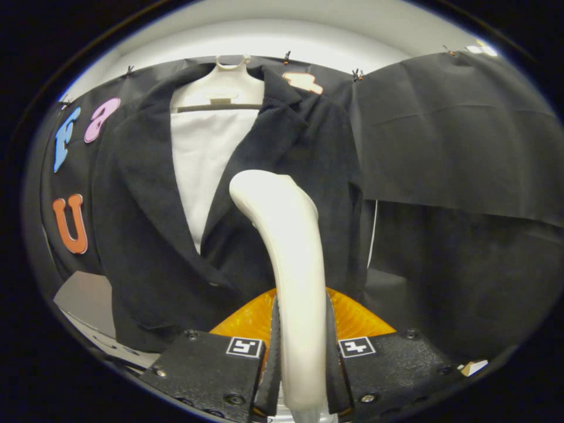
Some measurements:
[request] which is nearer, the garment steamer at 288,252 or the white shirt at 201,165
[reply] the garment steamer
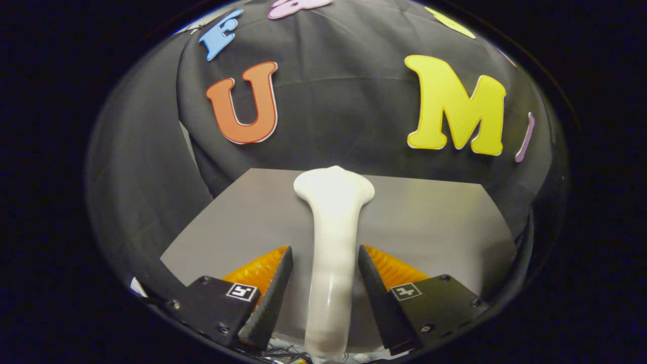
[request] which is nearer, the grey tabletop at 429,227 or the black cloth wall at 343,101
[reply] the grey tabletop
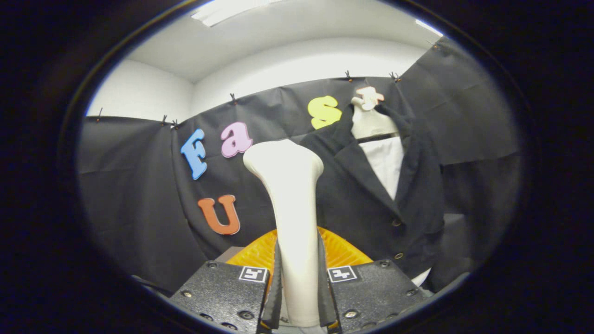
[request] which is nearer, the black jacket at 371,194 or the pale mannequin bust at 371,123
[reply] the black jacket
